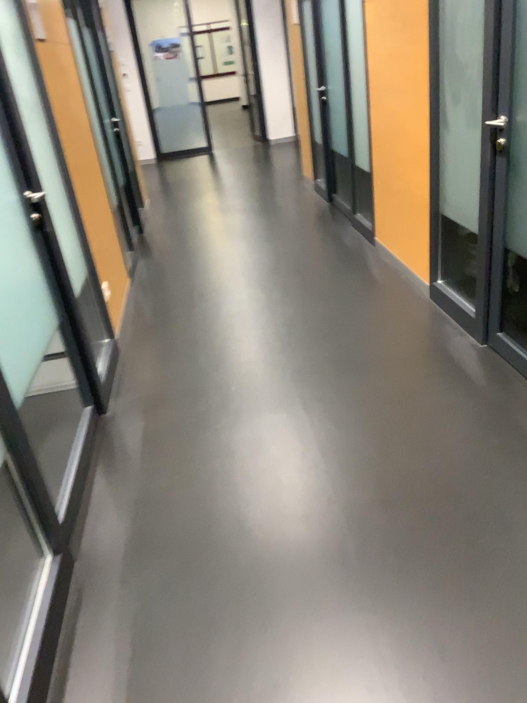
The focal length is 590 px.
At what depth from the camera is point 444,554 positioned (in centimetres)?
173

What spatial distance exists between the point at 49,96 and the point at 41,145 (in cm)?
40

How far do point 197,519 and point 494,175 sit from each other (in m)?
1.79

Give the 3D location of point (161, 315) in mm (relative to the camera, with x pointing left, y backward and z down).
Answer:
(629, -3682, -176)

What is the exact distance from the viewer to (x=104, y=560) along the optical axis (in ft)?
6.20

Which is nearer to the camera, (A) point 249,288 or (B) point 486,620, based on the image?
(B) point 486,620

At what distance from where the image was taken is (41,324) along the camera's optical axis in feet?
6.61

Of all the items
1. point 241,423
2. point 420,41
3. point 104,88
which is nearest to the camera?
point 241,423

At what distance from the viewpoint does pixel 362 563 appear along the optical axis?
5.71 feet

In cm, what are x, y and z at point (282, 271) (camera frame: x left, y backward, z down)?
(-14, -408, -50)

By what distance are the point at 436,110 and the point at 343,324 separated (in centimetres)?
119

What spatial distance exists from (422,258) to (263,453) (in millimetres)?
1770

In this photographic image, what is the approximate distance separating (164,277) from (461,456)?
2.77 metres

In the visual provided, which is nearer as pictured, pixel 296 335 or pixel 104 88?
pixel 296 335

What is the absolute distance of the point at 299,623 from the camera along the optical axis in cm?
159

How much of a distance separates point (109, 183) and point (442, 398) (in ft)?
8.13

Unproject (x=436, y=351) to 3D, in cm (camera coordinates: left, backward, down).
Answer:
(-83, -281, 4)

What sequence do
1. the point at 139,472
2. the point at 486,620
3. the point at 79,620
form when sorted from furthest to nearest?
1. the point at 139,472
2. the point at 79,620
3. the point at 486,620

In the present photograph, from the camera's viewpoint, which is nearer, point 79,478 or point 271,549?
point 271,549

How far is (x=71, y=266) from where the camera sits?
245cm

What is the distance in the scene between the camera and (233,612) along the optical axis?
165 cm

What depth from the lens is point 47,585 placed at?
66.3 inches

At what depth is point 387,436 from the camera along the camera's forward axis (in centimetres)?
227
